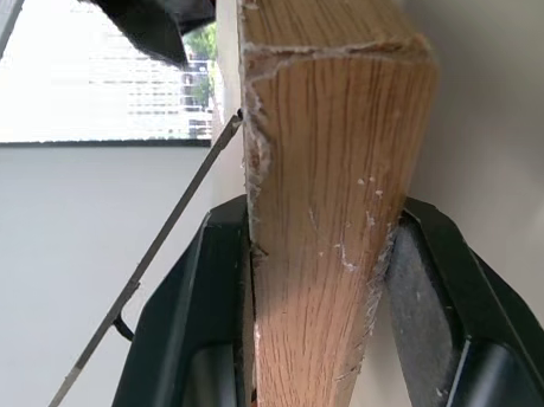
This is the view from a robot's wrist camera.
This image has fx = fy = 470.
How much farther from the camera is the point at (345, 402) than the point at (402, 213)? (in inches) A rough figure will do. ~2 inches
What's the camera's distance to the point at (331, 141)? (in inches) A rough figure will do. ~3 inches
how far is it the point at (402, 213) to the point at (397, 114)
(in inches) A rough figure will do. ~1 inch
Who is nearer to the camera, the point at (403, 86) or the point at (377, 280)? The point at (403, 86)
